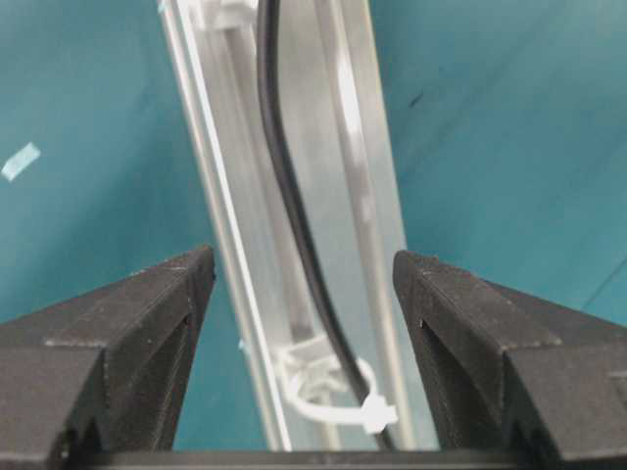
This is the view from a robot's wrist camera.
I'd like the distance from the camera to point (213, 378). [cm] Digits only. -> 23.2
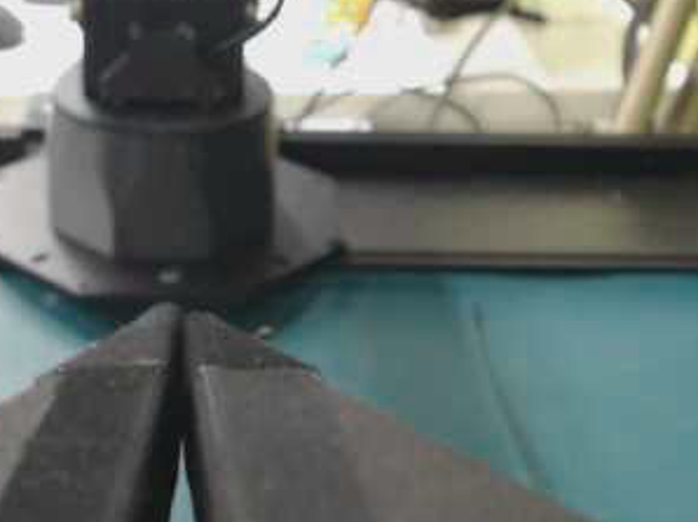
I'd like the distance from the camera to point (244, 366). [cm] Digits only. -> 13.5
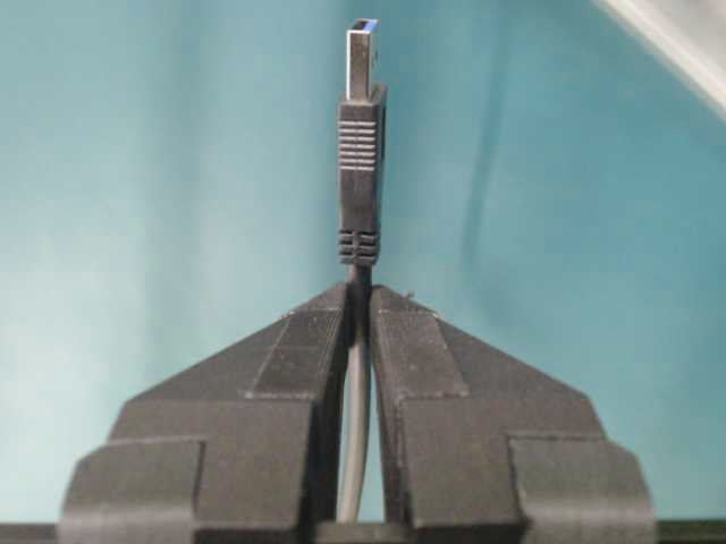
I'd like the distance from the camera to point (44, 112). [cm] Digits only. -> 26.6
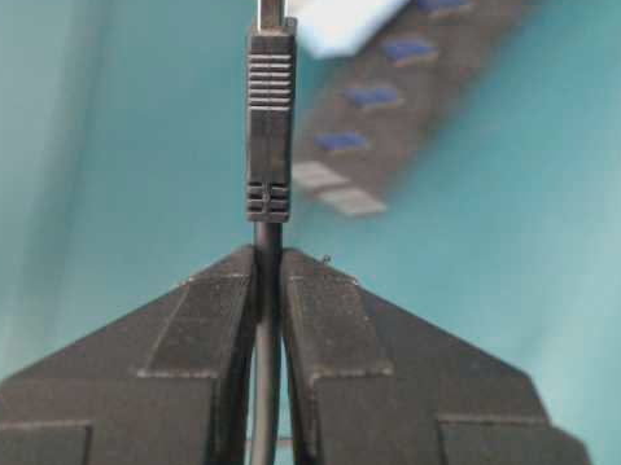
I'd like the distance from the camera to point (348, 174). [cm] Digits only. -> 34.9
